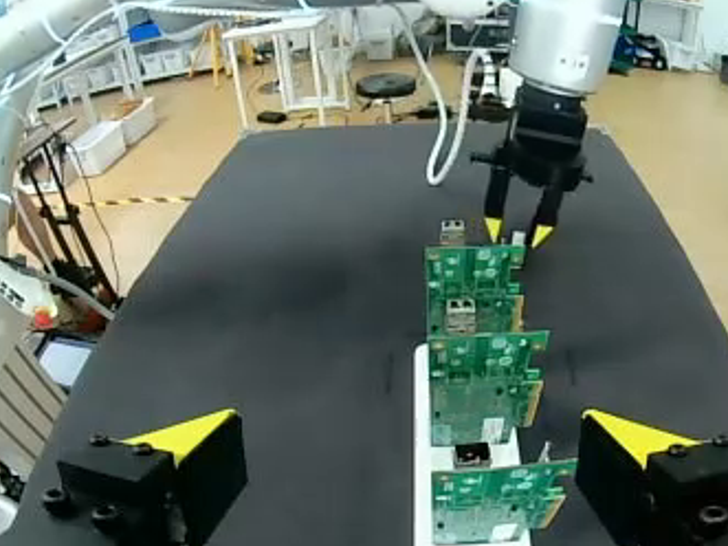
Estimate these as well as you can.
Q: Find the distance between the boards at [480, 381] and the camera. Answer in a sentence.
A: The boards at [480, 381] has a depth from the camera of 0.26m.
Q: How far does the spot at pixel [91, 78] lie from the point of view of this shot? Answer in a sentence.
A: In this image, the depth of the spot at pixel [91, 78] is roughly 4.07m.
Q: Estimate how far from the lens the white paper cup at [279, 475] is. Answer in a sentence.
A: I can't spot any white paper cup.
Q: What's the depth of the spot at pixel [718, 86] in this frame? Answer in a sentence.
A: In this image, the depth of the spot at pixel [718, 86] is roughly 2.88m.
